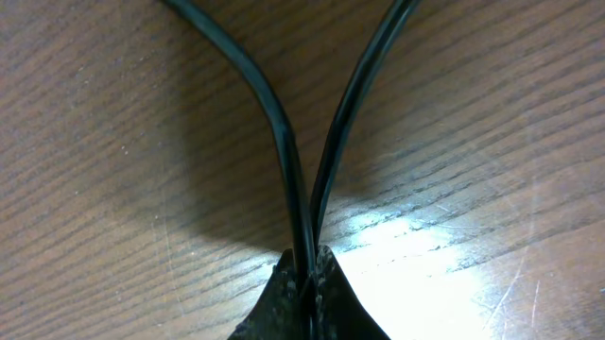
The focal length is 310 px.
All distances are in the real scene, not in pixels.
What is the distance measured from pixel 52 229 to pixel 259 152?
0.08 meters

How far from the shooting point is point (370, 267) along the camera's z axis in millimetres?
106

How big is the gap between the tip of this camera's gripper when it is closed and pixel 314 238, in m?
0.01

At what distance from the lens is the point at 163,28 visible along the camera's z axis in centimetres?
8.8

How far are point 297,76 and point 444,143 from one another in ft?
0.16

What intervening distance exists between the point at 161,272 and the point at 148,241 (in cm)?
1.3

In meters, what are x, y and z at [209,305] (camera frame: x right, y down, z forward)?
(-0.034, 0.051, 0.114)

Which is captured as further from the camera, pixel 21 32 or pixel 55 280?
pixel 55 280

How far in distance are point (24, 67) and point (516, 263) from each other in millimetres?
170

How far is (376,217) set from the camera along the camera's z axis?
0.10 meters

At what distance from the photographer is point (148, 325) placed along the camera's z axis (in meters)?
0.12

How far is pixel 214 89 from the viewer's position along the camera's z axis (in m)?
0.09

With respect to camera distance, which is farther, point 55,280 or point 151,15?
point 55,280

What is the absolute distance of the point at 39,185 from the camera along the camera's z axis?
0.10m

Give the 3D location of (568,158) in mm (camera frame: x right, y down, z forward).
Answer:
(81, -3, 91)

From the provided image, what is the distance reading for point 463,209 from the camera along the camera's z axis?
0.321 feet

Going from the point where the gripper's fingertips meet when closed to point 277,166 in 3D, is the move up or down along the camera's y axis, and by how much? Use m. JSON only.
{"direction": "up", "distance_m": 0.035}

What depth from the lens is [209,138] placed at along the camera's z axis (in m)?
0.10

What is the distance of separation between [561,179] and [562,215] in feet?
0.04

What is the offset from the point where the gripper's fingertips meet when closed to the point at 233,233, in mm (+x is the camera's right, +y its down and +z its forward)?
(-22, -12, 11)

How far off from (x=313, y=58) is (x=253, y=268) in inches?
2.88

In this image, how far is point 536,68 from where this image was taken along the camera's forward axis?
0.09 metres

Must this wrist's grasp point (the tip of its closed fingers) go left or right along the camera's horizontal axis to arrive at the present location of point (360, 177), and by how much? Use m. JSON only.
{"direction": "right", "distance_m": 0.019}

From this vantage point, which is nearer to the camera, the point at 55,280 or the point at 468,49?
the point at 468,49

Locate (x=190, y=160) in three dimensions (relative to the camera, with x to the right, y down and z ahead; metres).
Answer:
(-0.035, -0.003, 0.099)
